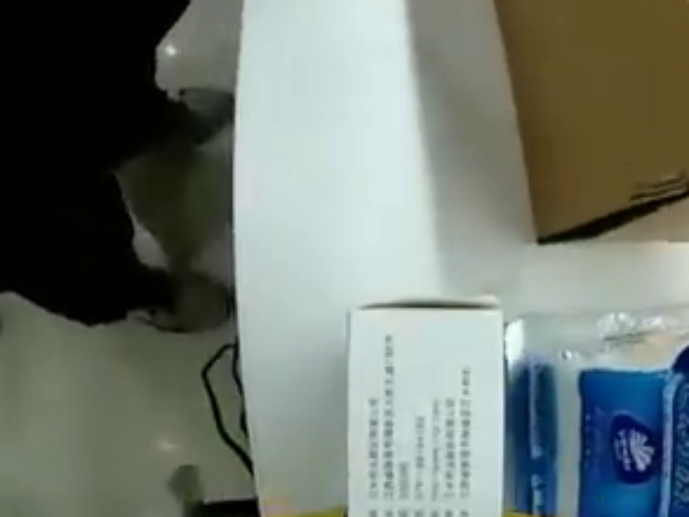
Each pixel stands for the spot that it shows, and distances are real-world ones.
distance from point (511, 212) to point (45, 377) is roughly 909 millimeters
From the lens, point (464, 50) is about 175 millimeters away.
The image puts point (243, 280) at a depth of 145 millimeters.
